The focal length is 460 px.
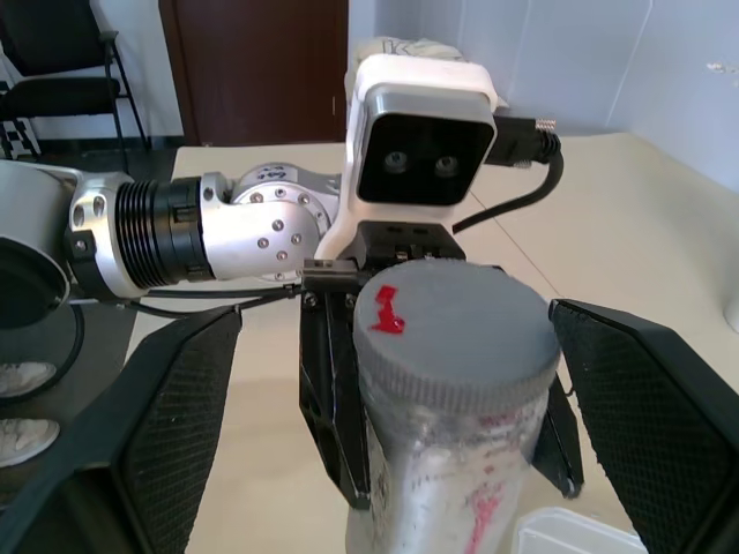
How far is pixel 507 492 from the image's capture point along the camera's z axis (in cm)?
10.6

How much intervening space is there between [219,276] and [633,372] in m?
0.197

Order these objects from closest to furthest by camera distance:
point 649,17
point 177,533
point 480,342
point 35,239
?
point 177,533, point 480,342, point 35,239, point 649,17

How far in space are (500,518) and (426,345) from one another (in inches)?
2.05

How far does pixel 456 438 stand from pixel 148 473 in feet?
0.192

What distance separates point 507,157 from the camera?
17.5 centimetres

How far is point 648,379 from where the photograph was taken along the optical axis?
0.070m

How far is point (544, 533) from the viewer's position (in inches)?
9.97

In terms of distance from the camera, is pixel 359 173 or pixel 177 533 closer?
pixel 177 533

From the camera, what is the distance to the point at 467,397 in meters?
0.088

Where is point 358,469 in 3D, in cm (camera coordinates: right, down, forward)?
(-0.1, 4.8, 11.1)

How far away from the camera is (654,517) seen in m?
0.070

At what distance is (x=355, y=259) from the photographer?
0.177 meters

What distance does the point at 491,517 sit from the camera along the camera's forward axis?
0.353ft

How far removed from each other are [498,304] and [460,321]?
0.042 feet

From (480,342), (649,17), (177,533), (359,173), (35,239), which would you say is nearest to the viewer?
(177,533)

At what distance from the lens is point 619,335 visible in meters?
0.077

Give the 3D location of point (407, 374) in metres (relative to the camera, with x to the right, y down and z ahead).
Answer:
(0.009, 0.020, 0.089)

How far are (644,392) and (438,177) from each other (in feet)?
0.323

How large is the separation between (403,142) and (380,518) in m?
0.105

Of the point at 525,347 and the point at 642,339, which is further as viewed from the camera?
the point at 525,347

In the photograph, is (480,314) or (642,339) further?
(480,314)

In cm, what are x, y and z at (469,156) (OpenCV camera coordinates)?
(3.4, -3.7, 14.6)
